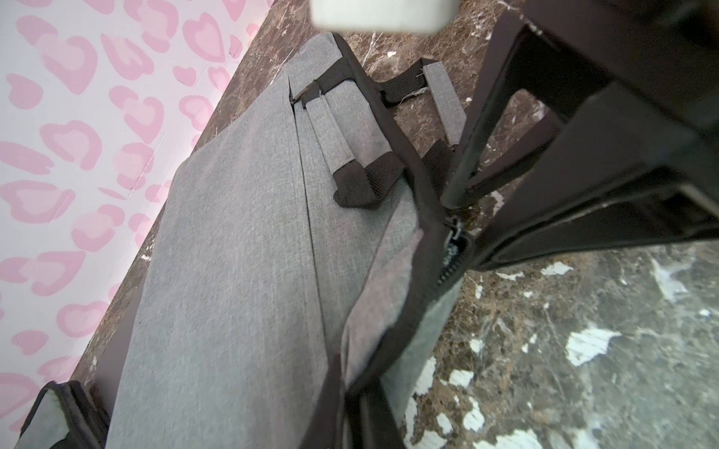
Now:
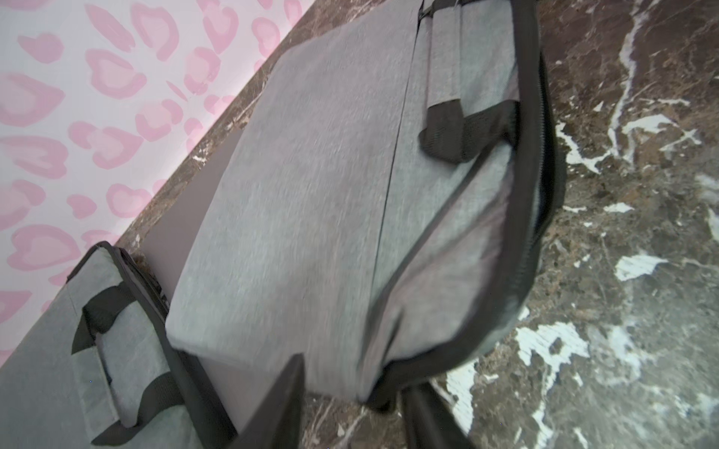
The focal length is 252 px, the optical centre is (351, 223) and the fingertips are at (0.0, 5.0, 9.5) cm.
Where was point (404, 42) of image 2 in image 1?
[285, 123]
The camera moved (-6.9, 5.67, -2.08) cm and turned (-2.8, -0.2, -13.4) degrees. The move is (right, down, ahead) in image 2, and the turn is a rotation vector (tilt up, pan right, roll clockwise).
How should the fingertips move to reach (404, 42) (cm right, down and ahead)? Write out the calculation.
Same point in image 1: (285, 123)
Lens distortion: small
Corrected for the turn = (285, 123) rotated by (2.8, 0.2, 13.4) degrees = (311, 96)
Shift in x = 311 - 404 = -93 px
Pixels from centre = 311 - 351 = -40 px
Depth = (focal length * move right - pixels from centre * move ahead) / shift = (252 * (-6.9) - (-40) * (-2.08)) / (-93) = (-1738.8 - 83.2) / (-93) = -1822 / (-93) = 19.6 cm
Right of the camera ~ 4.1 cm
Down from the camera ~ -13.2 cm
Offset = (right, down, depth) - fingertips = (4.1, -13.2, 19.6) - (0.0, 5.0, 9.5) = (4.1, -18.2, 10.1) cm
If I closed now, would that point be between the fingertips? no
